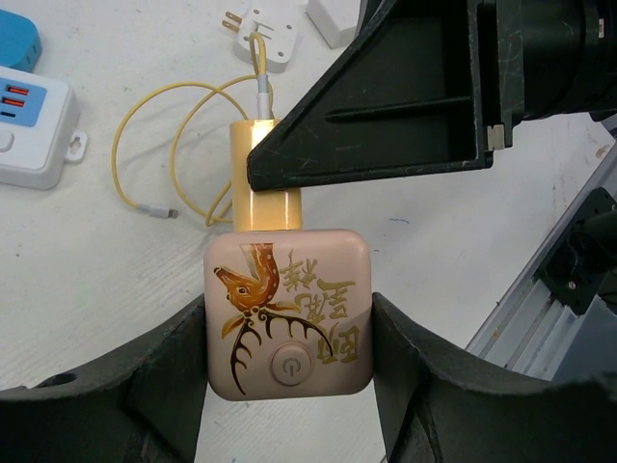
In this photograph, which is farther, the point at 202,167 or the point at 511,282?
the point at 511,282

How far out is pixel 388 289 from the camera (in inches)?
13.79

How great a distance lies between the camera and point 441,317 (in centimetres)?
36.1

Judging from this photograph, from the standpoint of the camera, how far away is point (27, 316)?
24.5 centimetres

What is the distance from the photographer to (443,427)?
0.208 ft

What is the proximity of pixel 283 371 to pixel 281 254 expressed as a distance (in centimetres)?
3.7

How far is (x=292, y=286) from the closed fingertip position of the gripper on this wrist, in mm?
28

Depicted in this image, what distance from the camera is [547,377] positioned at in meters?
0.377

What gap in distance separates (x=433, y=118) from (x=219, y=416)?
24.3 centimetres

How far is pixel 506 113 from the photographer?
134 mm

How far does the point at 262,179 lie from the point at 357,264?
0.146 ft

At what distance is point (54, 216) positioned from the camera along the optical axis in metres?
0.269

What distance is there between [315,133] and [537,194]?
444 millimetres

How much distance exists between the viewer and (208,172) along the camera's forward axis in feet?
1.062

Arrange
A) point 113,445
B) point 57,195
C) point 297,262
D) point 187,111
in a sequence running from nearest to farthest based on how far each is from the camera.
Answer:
1. point 113,445
2. point 297,262
3. point 57,195
4. point 187,111

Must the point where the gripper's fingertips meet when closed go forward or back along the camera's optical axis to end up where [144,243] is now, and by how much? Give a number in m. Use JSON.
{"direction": "forward", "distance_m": 0.138}

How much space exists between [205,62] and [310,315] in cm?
32.2

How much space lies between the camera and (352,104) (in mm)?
133

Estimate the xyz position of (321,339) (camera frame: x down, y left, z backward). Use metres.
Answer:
(0.034, -0.002, -0.121)

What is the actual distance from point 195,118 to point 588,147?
562 mm

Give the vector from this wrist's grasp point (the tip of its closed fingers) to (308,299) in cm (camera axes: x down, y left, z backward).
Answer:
(-0.4, -0.6, 2.7)

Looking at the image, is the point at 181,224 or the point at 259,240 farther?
the point at 181,224

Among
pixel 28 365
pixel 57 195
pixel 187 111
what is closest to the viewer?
pixel 28 365

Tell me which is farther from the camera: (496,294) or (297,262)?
(496,294)

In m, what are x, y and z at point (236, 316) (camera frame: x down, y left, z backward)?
(0.026, 0.025, -0.120)

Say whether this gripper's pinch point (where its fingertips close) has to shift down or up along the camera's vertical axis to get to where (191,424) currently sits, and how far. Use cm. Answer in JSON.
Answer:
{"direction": "down", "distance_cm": 3.1}

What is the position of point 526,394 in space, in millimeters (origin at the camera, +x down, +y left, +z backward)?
(19, -25, -43)
